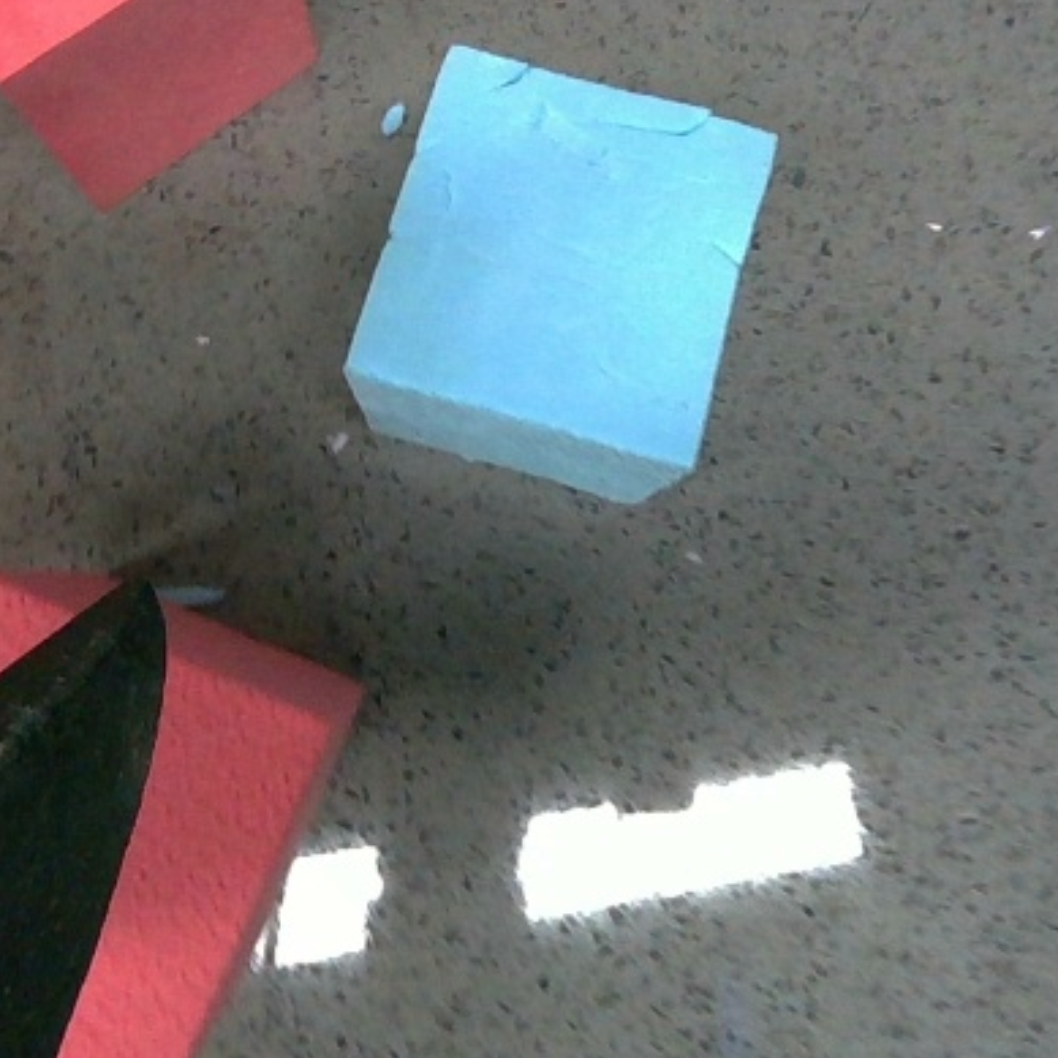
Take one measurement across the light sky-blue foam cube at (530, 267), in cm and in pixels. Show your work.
Actual size: about 5.6 cm
Edge pixels: (394, 228), (726, 323)
Size in the image = sqrt((726 - 394)^2 + (323 - 228)^2) = 345 px
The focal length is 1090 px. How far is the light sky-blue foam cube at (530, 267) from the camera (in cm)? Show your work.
Depth = focal length * actual size / size in the image = 1090 * 5.6 / 345 = 17.7 cm
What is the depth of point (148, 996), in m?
0.151
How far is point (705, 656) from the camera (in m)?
0.225
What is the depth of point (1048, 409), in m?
0.241
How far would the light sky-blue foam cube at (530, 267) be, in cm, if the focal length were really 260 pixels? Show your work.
Depth = focal length * actual size / size in the image = 260 * 5.6 / 345 = 4.2 cm
